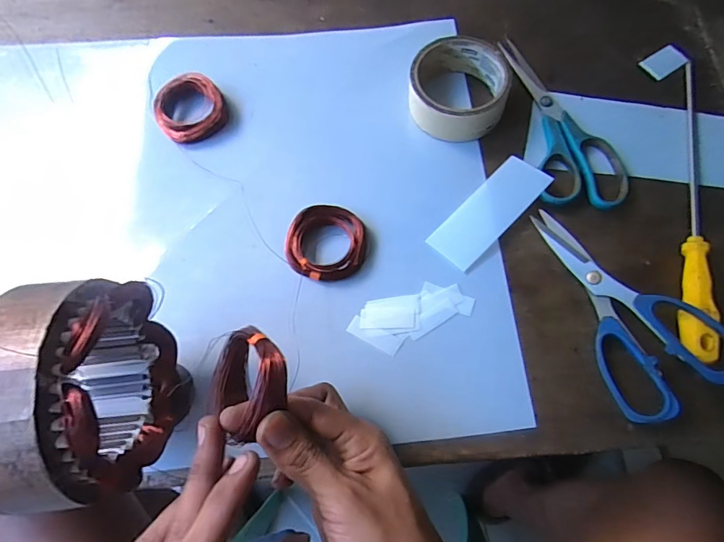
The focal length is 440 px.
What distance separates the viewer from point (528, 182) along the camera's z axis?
1.208 feet

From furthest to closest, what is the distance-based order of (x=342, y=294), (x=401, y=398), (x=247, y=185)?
1. (x=247, y=185)
2. (x=342, y=294)
3. (x=401, y=398)

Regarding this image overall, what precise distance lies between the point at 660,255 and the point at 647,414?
13.5 cm

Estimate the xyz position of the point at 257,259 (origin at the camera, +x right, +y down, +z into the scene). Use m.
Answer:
(-0.086, -0.010, 0.373)

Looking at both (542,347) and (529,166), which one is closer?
(542,347)

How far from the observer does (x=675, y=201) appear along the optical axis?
0.36 m

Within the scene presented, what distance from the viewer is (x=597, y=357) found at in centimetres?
31.4

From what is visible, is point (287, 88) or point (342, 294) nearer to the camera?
point (342, 294)

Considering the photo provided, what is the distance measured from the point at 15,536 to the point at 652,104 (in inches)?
28.69

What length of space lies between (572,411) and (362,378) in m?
0.16

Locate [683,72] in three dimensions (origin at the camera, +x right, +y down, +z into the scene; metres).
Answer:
(0.322, -0.199, 0.407)

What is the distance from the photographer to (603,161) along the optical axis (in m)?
0.38

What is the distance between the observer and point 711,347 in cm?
29.8

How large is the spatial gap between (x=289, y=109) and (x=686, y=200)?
37.3 cm

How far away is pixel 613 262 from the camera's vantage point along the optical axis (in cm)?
34.7

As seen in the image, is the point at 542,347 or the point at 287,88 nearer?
the point at 542,347

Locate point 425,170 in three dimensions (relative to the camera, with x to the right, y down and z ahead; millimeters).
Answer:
(59, -92, 395)

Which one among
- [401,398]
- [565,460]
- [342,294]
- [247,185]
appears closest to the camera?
[401,398]

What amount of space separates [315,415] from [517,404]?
0.16 m

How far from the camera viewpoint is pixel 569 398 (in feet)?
1.03

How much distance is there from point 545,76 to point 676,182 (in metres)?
0.16

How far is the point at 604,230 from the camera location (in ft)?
1.17

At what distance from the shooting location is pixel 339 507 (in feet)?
0.75
